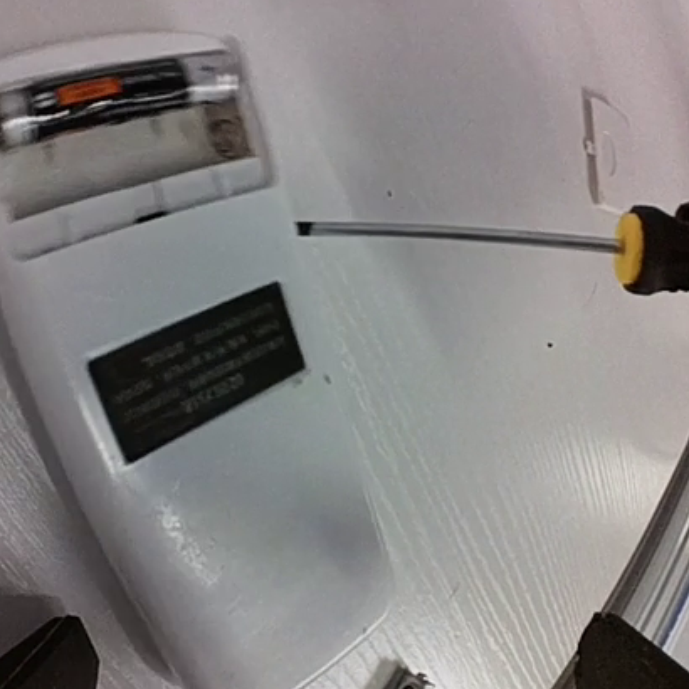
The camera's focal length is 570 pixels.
If the items were numbered upward starting from the bottom of the picture, which of the remote near (217, 494) or the seated battery near (106, 98) gets the larger number?
A. the seated battery
B. the remote
A
Suppose a robot must pull the seated battery near (106, 98), not push it, so it ends up further off-centre in the image. Which side of the seated battery near (106, 98) should the gripper hold, left or right?
A. left
B. right
A
